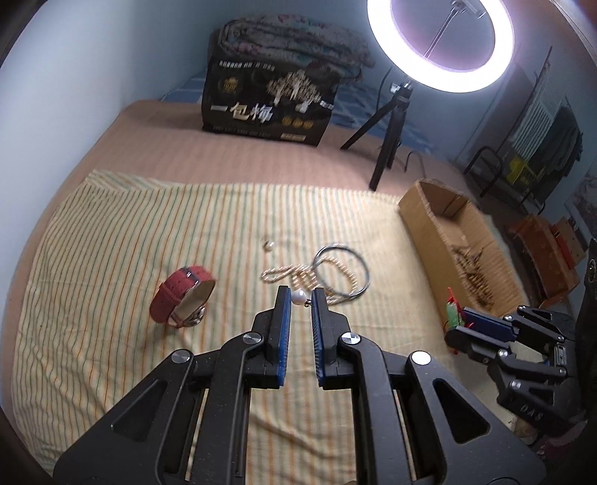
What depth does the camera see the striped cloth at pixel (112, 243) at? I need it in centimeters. around 19.4cm
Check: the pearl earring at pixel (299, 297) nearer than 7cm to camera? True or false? false
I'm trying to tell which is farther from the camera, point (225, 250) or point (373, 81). point (373, 81)
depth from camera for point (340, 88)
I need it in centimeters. around 92.1cm
